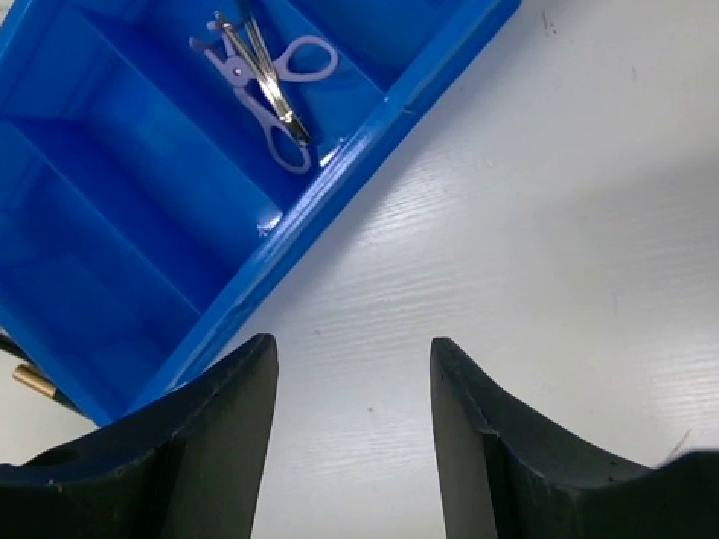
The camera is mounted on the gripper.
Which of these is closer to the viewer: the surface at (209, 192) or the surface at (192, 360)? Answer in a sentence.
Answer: The surface at (192, 360) is nearer the lens.
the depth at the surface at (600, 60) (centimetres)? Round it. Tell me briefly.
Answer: About 32cm from the camera.
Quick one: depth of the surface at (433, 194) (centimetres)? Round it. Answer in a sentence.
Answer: It's roughly 36cm from the lens.
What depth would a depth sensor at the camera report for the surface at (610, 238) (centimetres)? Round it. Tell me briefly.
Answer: Estimated at 34cm.
